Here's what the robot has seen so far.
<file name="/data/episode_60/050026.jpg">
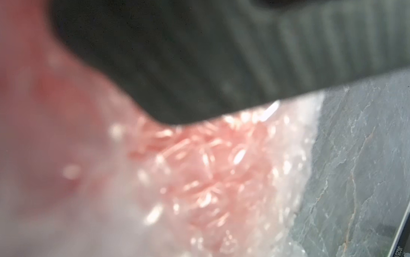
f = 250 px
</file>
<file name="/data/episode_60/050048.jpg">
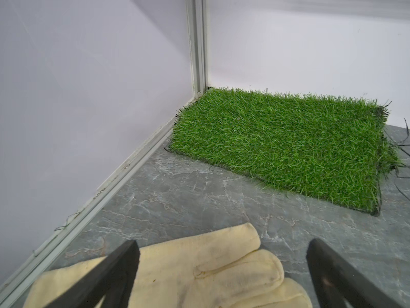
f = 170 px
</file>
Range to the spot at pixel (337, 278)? 66 millimeters
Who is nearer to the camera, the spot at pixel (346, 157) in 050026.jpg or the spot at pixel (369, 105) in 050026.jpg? the spot at pixel (346, 157) in 050026.jpg
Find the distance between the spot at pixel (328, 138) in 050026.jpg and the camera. 213 millimeters
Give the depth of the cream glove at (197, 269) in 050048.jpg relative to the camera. 176 millimeters
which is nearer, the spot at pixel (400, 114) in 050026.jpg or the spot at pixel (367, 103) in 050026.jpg the spot at pixel (367, 103) in 050026.jpg
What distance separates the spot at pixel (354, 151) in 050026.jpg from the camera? 240 millimeters
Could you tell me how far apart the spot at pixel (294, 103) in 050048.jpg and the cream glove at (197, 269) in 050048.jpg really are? 302 millimeters
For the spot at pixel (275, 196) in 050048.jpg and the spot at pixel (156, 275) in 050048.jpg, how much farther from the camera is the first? 60 millimeters
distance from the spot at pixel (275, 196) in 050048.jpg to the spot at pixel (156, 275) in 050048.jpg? 169 millimeters
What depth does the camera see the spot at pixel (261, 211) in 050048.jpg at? 223 millimeters
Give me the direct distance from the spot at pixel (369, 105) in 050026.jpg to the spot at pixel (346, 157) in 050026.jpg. 75 millimeters
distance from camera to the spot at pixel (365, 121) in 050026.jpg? 260 millimeters
